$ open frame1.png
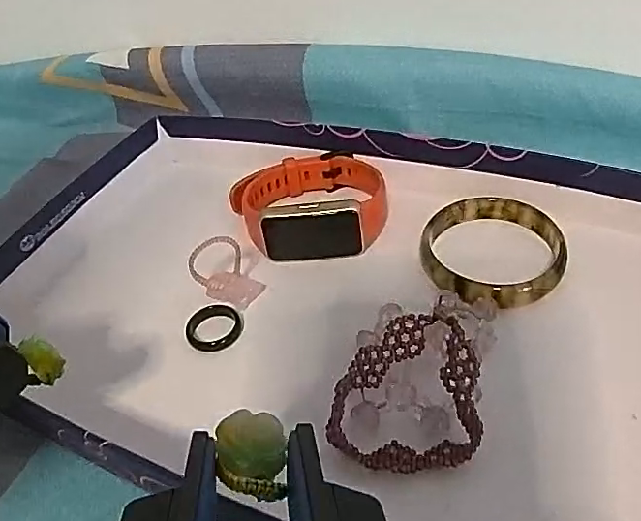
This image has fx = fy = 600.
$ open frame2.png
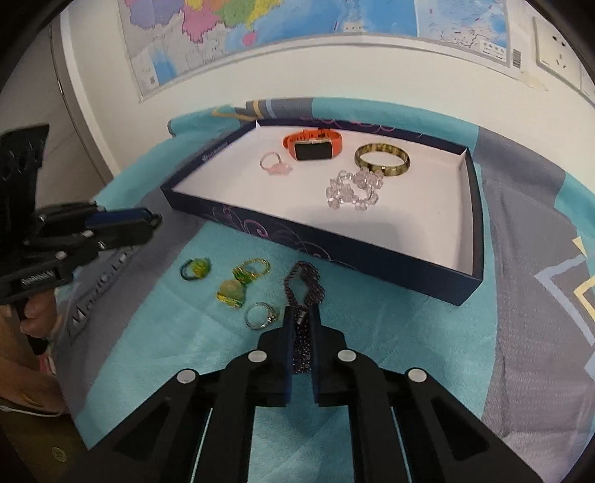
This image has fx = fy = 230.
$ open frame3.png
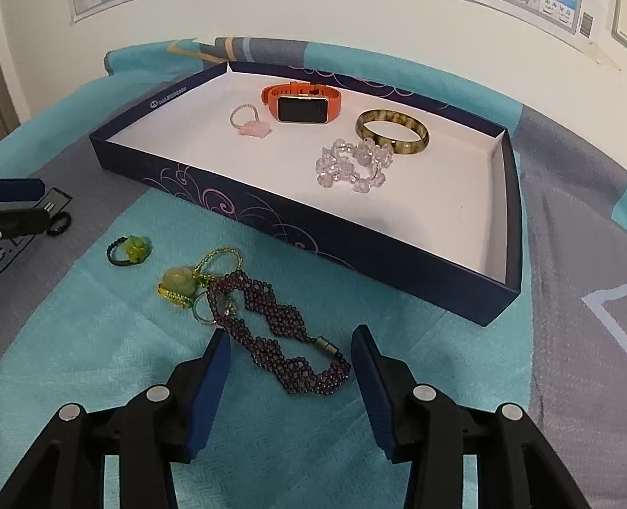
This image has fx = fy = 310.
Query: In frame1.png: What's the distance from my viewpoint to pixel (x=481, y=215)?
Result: 10 inches
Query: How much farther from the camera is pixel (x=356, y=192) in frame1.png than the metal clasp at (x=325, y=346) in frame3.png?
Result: 7 inches
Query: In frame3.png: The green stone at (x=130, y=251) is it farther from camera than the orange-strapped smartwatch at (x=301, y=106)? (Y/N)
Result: N
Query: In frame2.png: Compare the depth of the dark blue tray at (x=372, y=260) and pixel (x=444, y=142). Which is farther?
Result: pixel (x=444, y=142)
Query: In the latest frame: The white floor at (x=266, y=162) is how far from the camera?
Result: 8 inches
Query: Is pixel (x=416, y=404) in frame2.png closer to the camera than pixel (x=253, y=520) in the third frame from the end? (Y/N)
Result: Y
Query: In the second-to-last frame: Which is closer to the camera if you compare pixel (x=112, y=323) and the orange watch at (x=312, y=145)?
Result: pixel (x=112, y=323)
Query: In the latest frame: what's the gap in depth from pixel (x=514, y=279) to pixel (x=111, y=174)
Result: 3 inches
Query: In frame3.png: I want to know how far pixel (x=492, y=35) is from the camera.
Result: 9 inches
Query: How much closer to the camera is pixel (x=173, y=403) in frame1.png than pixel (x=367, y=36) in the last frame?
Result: 3 inches
